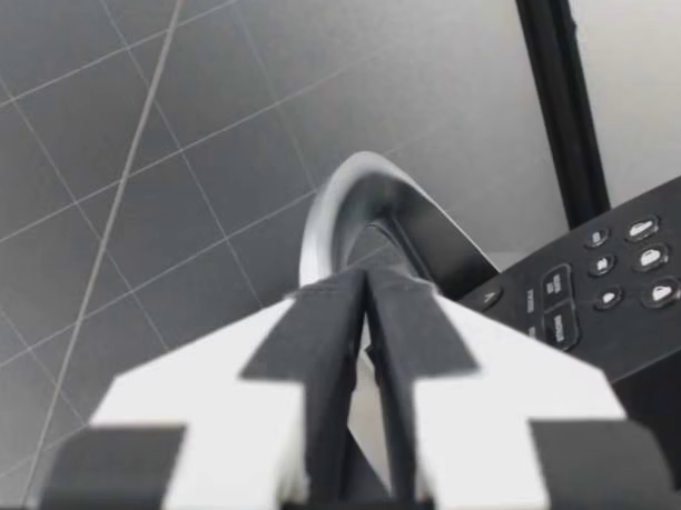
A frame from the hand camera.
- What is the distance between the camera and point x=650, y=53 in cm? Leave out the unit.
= 39.2
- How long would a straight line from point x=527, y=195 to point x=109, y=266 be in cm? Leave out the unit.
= 23.0
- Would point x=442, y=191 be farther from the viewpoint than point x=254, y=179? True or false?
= true
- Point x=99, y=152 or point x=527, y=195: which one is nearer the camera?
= point x=99, y=152
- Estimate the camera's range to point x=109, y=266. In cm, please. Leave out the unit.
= 31.1
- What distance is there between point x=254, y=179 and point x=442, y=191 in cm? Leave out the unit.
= 10.7
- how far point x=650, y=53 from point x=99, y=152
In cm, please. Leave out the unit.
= 29.8
